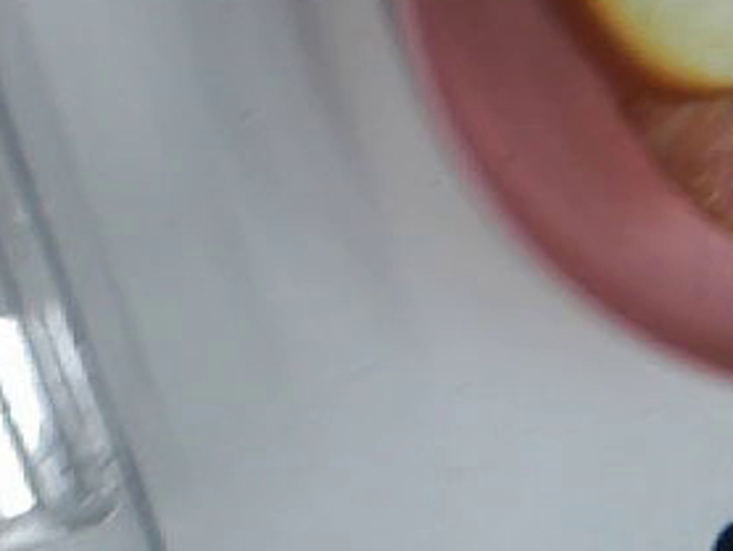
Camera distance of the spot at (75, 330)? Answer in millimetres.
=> It's about 311 millimetres away.
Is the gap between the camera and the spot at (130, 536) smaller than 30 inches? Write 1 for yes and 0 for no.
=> 1
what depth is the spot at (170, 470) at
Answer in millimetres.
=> 319 millimetres or so.
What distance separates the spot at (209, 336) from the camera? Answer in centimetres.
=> The spot at (209, 336) sits about 31.7 centimetres away.
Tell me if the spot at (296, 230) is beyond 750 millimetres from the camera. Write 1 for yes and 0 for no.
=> 0
